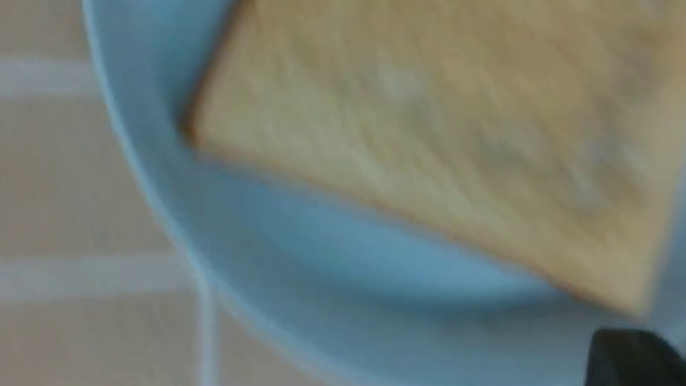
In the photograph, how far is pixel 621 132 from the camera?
22.4cm

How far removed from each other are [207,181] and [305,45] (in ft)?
0.116

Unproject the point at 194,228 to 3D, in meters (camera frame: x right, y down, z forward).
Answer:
(-0.030, 0.007, 0.198)

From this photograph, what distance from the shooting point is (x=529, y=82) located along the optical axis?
0.214 meters

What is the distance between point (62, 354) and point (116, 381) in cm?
1.3

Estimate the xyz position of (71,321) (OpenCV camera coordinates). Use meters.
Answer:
(-0.057, 0.027, 0.207)

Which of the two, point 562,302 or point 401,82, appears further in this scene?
point 562,302

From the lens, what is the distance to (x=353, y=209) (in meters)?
0.223

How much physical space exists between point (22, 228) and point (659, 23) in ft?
0.486

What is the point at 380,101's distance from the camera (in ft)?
0.663

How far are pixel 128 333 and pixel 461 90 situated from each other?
89 millimetres

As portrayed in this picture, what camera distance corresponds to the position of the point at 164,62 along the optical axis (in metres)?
0.202

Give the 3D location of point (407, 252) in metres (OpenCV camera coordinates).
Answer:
(0.015, 0.014, 0.228)

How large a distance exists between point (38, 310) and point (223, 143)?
53mm

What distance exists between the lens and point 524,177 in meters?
0.217

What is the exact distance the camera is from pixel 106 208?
0.681 ft

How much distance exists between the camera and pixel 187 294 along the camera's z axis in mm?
215

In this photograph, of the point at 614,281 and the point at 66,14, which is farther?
the point at 614,281

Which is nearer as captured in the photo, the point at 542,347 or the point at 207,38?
the point at 207,38

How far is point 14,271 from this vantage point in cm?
20.3

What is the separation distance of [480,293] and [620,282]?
3.2 cm
